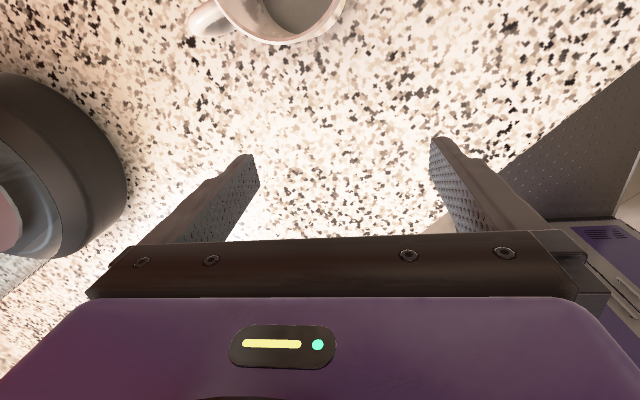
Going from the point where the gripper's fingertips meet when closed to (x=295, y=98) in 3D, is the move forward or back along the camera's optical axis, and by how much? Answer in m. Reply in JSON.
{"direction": "forward", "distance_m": 0.091}

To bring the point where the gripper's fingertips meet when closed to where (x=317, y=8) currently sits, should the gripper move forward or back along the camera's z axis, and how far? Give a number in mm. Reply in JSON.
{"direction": "forward", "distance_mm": 49}

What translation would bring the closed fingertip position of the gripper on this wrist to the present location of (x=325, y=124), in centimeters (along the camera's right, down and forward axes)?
(-0.7, -5.2, 10.1)

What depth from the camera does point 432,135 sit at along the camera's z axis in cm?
27.9

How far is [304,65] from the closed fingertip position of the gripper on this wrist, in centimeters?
12.8

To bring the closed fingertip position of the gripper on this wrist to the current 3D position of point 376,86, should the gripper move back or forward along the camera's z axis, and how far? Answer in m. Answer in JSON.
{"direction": "forward", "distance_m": 0.079}

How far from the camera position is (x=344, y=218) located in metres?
0.336

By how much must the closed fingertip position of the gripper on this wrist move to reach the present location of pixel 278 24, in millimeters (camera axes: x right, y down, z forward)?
(-47, -125, 58)

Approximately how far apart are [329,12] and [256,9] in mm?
86

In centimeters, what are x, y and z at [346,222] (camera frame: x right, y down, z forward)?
(3.1, 2.7, 33.9)

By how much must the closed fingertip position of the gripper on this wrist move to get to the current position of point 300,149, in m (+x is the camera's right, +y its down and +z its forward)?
(-0.033, -0.030, 0.116)

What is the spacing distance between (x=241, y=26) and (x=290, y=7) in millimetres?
92

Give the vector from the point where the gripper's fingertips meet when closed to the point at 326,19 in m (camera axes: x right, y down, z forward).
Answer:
(-0.009, -0.078, -0.024)

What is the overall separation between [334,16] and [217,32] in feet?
0.302

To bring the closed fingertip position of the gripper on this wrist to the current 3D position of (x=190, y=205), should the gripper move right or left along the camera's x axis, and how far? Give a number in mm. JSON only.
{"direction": "left", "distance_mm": 71}

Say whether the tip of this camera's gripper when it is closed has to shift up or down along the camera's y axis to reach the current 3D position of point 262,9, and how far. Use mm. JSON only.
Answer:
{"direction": "up", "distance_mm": 128}

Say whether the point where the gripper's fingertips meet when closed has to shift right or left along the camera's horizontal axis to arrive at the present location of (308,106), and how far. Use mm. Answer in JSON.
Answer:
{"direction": "left", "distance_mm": 23}

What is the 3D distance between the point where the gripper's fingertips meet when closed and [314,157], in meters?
0.122

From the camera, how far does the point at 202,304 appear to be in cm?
6.2

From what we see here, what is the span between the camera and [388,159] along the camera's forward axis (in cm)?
29.5
